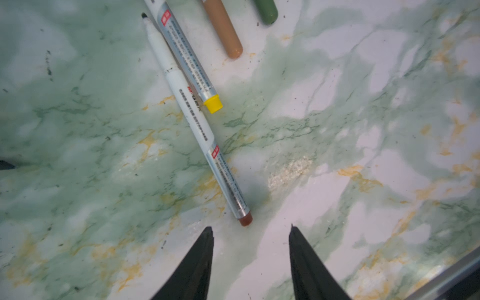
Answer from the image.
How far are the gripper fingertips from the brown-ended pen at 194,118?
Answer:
About 2.8 inches
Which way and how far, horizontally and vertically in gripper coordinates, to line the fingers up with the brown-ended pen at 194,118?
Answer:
1.3 inches to the left / 2.1 inches up
